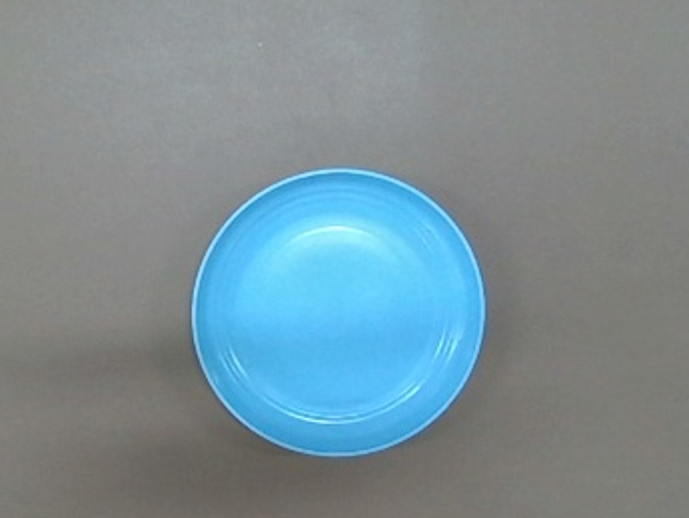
What's the range from the camera to the spot at pixel column 434, row 269? around 54.2 cm
Straight-line distance, the spot at pixel column 298, row 421 to the spot at pixel column 434, row 269? around 14.1 cm
Work out how far the spot at pixel column 298, row 421 is from the camera's viewpoint. around 54.0 cm
how far between the spot at pixel column 652, row 479 and the spot at pixel column 90, row 185 around 45.7 cm
How far is the spot at pixel column 204, row 305 located from the spot at pixel column 534, row 183? around 24.0 cm
What's the depth of the spot at pixel column 138, row 331 in this frame? around 53.3 cm
